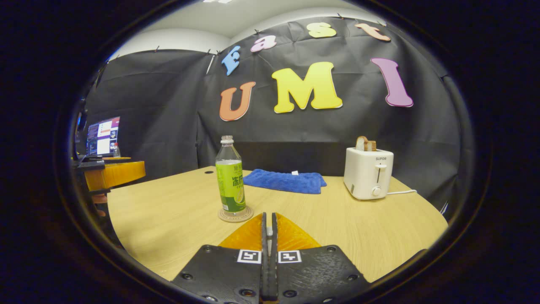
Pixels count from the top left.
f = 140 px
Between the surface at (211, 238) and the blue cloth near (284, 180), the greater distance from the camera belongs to the blue cloth near (284, 180).
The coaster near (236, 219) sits 295 millimeters from the camera.
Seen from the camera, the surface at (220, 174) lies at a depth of 280 millimeters.
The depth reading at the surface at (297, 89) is 650 millimeters.
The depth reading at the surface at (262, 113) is 809 millimeters.
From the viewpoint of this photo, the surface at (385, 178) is 308 millimeters away.
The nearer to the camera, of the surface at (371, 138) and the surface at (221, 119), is the surface at (371, 138).
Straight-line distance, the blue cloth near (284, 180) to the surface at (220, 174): 335 millimeters.
